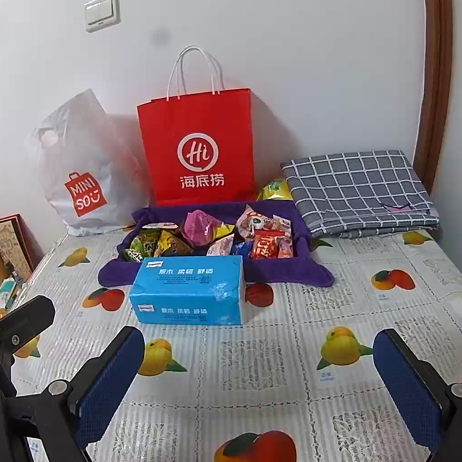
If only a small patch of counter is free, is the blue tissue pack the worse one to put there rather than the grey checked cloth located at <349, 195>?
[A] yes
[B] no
B
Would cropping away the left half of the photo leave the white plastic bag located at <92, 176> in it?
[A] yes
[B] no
B
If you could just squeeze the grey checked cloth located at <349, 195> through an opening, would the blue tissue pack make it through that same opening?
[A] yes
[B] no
A
